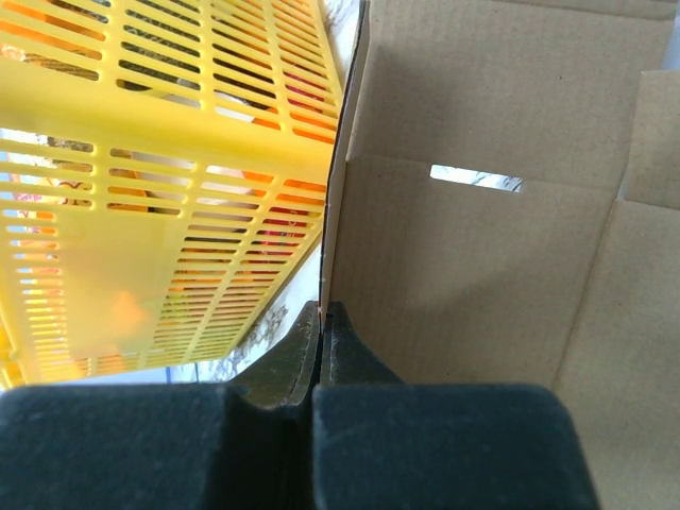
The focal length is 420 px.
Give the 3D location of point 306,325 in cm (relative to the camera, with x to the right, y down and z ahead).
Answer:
(-1.0, 1.9, 11.8)

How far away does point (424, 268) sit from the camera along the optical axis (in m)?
0.15

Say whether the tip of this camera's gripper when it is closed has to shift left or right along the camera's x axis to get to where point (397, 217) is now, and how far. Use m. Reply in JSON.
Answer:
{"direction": "right", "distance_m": 0.025}

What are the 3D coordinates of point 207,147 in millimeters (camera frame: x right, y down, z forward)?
(-74, -60, 226)

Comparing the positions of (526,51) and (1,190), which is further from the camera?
(1,190)

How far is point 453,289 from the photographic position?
151 millimetres

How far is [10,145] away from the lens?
0.620 ft

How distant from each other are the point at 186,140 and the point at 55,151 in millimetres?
61

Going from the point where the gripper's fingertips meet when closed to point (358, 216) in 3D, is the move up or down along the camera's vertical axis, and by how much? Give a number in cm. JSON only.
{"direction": "up", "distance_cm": 3.4}

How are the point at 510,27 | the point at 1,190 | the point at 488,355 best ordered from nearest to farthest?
the point at 510,27, the point at 488,355, the point at 1,190

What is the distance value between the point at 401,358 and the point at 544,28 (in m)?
0.12

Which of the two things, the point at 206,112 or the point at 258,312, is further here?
the point at 258,312

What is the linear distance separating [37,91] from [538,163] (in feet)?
0.67

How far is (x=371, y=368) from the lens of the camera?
0.09m

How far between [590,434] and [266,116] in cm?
22.8

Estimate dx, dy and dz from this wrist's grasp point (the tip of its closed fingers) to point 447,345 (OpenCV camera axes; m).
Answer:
(0.045, 0.014, 0.007)

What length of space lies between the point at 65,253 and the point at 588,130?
295 mm

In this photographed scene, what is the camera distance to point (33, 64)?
0.19m

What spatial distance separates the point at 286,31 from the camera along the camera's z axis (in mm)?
326

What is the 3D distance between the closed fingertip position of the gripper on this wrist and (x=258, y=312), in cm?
31.4

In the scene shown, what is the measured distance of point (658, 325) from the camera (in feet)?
0.45

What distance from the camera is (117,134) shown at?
20.2cm

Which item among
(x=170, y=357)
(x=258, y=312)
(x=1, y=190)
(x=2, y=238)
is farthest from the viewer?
(x=170, y=357)

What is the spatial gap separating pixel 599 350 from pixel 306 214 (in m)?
0.21

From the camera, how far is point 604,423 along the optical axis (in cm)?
14.8

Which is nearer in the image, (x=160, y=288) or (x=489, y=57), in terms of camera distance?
(x=489, y=57)

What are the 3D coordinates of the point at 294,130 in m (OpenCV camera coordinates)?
(-0.032, -0.084, 0.275)
